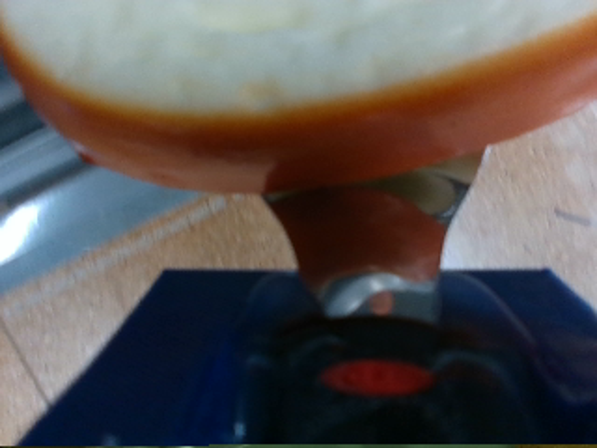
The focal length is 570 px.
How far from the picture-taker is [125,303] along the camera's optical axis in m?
0.253

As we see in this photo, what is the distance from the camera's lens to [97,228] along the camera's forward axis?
0.187m

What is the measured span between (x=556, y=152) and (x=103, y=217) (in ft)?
0.666

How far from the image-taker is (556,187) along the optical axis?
0.268m

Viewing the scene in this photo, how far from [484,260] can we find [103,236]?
16.7cm

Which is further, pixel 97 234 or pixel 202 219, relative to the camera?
pixel 202 219

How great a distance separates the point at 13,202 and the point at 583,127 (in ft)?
0.792

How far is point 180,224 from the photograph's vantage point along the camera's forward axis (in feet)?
0.840

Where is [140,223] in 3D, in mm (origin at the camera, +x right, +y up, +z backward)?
(-56, 0, -191)

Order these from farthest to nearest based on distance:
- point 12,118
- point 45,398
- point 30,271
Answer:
1. point 45,398
2. point 30,271
3. point 12,118

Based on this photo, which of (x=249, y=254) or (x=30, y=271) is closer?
(x=30, y=271)

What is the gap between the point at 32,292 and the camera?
0.822ft

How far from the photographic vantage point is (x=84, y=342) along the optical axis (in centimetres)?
25.0

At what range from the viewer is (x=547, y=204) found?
267 millimetres

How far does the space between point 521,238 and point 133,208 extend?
0.572 feet

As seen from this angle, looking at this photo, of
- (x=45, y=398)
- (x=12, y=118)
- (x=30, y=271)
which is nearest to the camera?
(x=12, y=118)

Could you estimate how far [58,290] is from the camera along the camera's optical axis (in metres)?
0.251

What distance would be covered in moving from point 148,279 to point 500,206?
0.538 ft

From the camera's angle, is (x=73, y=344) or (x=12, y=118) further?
(x=73, y=344)

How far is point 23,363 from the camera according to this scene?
0.815 feet

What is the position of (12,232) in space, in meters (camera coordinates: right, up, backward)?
(-0.093, -0.003, -0.181)

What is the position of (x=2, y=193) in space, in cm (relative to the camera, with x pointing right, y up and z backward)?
(-9.1, 0.9, -17.1)

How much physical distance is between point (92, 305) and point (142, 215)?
83 mm
